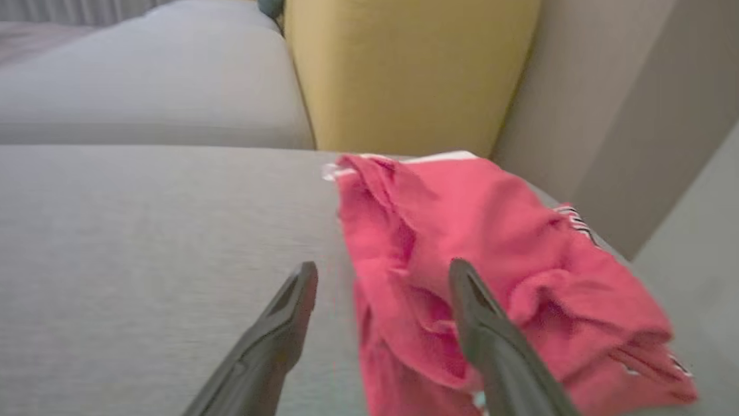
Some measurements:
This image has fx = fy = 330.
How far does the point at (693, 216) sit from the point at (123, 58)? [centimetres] ~105.7 centimetres.
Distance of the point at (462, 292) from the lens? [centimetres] ~8.8 centimetres.
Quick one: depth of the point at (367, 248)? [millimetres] ~152 millimetres.
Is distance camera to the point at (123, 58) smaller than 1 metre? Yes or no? Yes.
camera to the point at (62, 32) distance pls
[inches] ~100.8 inches.
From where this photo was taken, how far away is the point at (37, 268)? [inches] ~7.2 inches.
